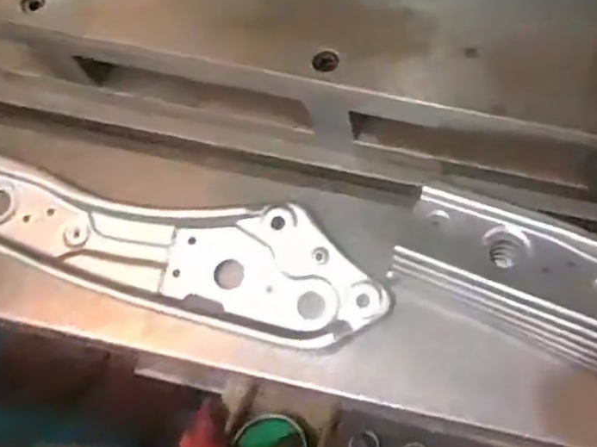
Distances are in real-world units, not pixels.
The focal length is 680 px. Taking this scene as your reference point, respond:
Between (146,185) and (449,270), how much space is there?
12.04 inches

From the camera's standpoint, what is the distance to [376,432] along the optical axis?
26.87 inches

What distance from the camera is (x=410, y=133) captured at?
0.600 m

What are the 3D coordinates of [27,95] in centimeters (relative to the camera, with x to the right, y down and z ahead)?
(-25.9, -13.1, 73.3)

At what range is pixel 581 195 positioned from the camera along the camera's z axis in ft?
1.935

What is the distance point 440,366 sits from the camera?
0.572 metres

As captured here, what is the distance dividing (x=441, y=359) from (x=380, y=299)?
0.072 m

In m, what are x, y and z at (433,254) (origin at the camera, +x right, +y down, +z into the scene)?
(0.110, 0.024, 0.542)

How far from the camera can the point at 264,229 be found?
2.004 ft

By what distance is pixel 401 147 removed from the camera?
23.93 inches

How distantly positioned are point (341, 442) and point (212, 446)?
11.9 cm

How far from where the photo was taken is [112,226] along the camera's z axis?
641mm

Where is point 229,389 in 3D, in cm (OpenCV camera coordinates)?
(-6.1, 16.3, 73.4)

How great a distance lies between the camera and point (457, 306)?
56.9cm

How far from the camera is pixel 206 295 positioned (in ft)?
2.012
